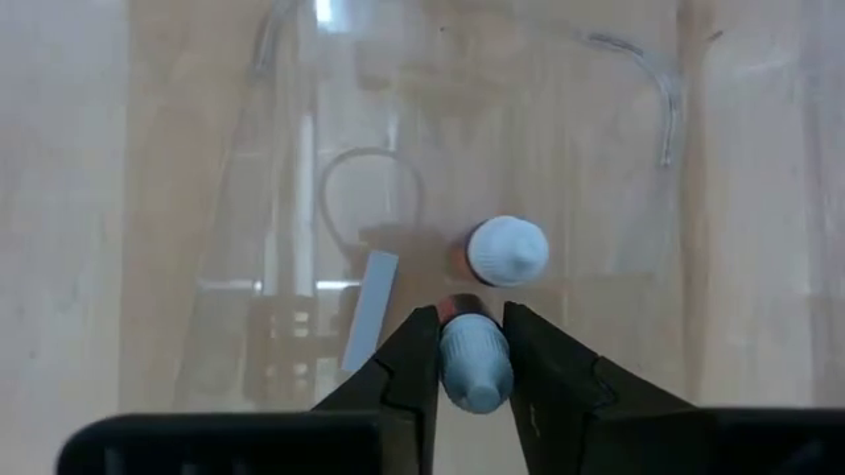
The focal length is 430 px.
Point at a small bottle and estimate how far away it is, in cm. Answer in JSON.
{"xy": [503, 252], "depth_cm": 11.9}
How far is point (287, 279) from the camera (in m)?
0.14
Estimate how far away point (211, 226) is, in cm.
13.7
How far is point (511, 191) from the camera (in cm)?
14.5
